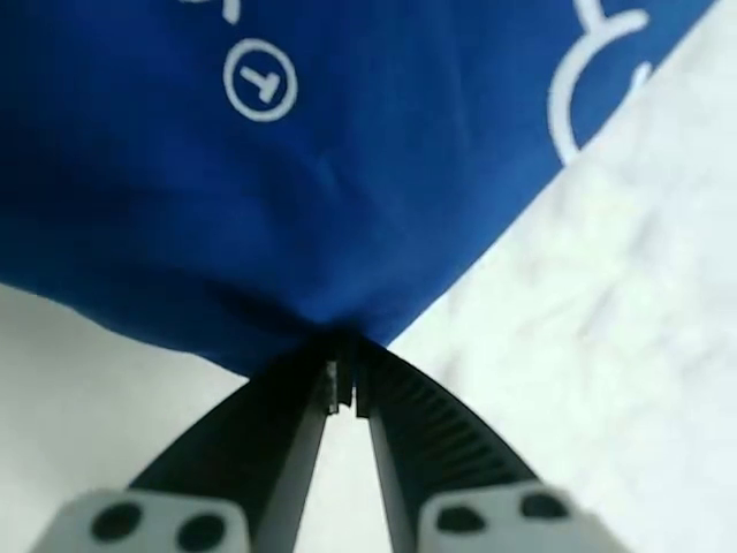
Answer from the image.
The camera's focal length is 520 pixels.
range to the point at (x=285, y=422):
10.0 centimeters
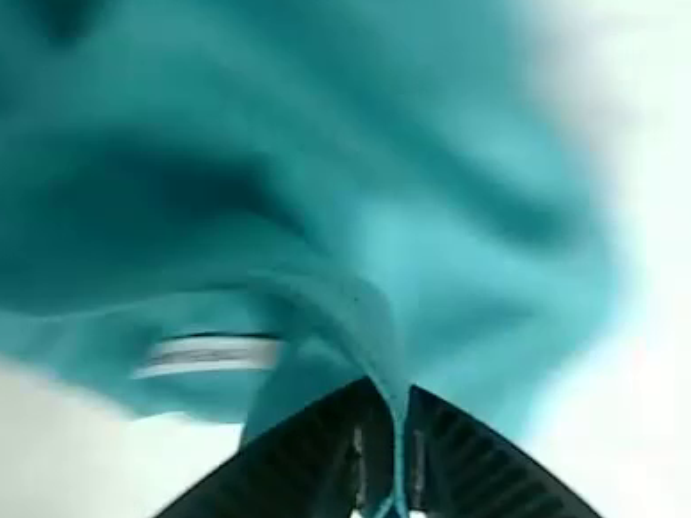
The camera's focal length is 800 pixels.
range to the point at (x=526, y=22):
17.3 centimeters
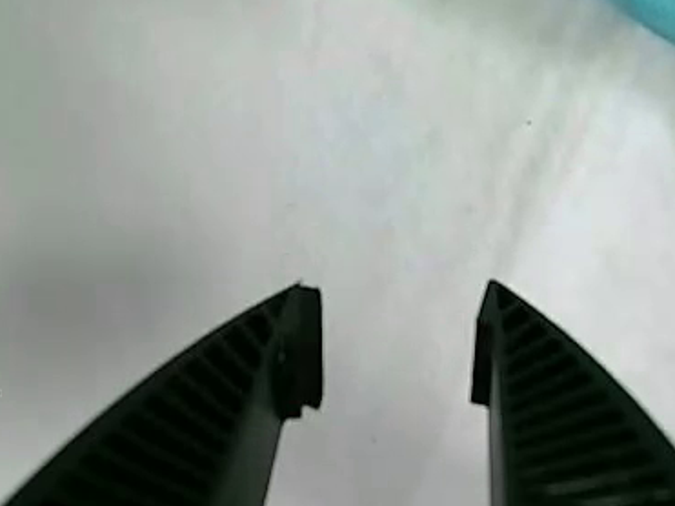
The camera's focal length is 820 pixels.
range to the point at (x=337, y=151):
19.6 centimeters
